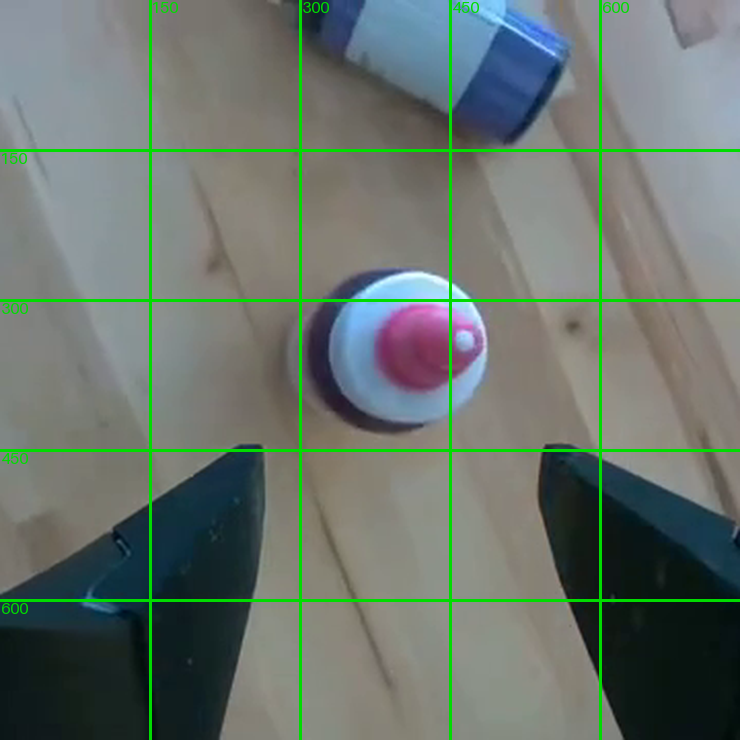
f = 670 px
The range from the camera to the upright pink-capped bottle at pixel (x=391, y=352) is 11 cm.
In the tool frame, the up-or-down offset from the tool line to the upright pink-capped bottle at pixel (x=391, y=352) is 2 cm up.
